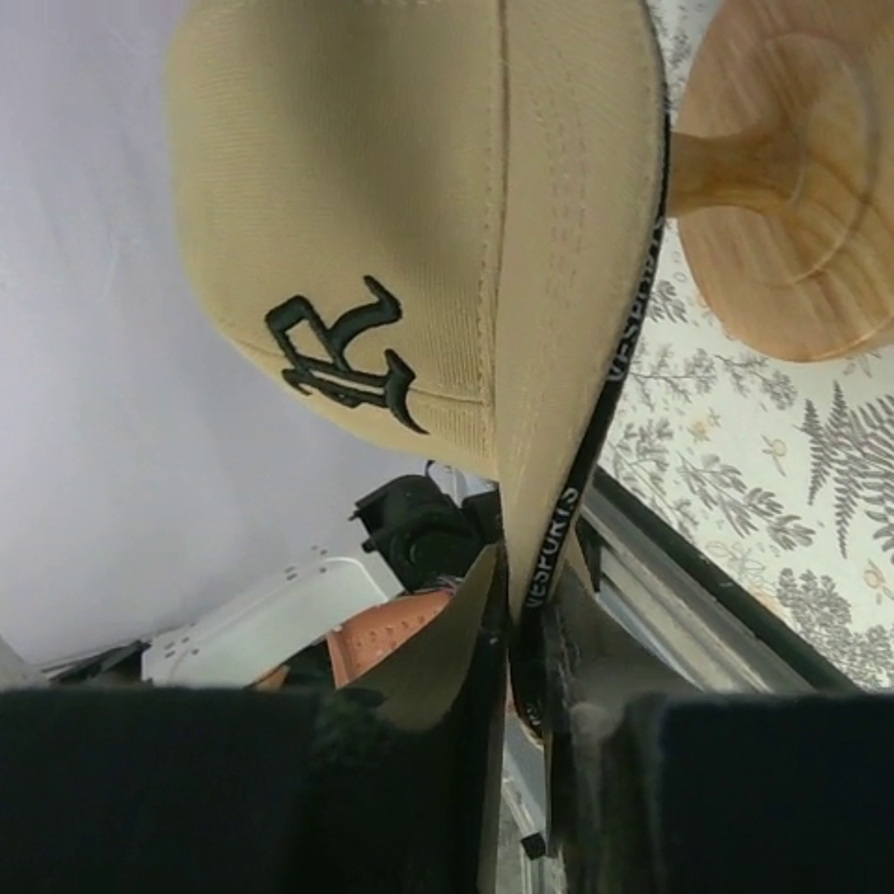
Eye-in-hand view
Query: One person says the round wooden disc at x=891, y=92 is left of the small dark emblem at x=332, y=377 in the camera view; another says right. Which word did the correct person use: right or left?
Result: right
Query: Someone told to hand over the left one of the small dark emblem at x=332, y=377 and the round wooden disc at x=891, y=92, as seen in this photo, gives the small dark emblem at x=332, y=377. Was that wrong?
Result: no
